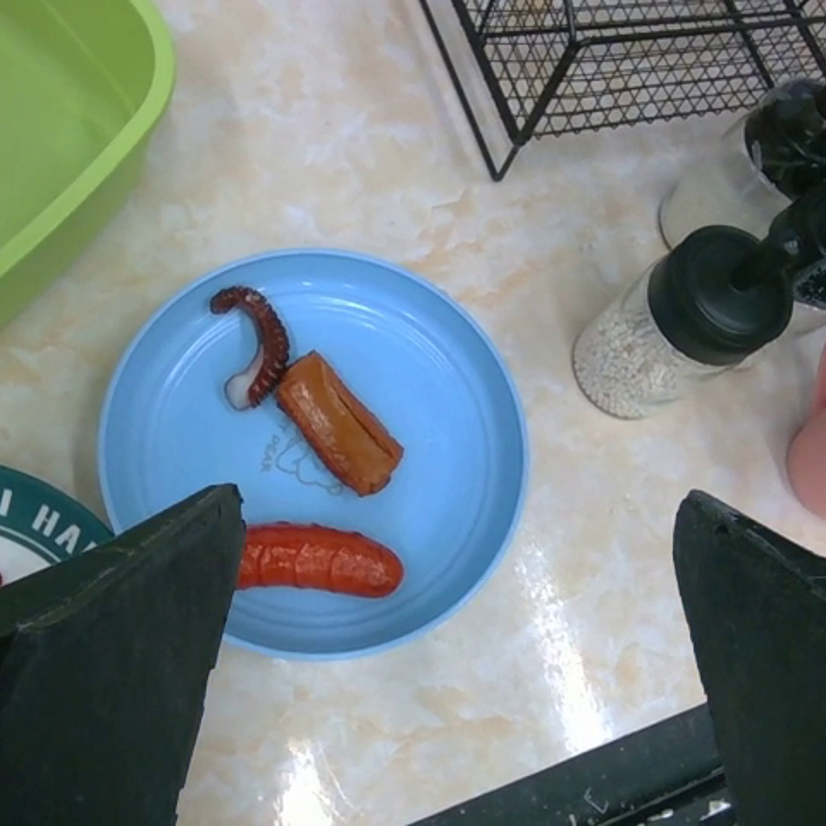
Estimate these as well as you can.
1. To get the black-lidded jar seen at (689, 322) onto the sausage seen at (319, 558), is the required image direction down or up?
down
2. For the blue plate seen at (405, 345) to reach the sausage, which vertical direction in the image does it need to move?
down
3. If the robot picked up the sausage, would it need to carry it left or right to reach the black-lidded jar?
right
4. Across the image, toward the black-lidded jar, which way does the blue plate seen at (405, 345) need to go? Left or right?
right
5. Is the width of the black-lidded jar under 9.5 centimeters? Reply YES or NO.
YES
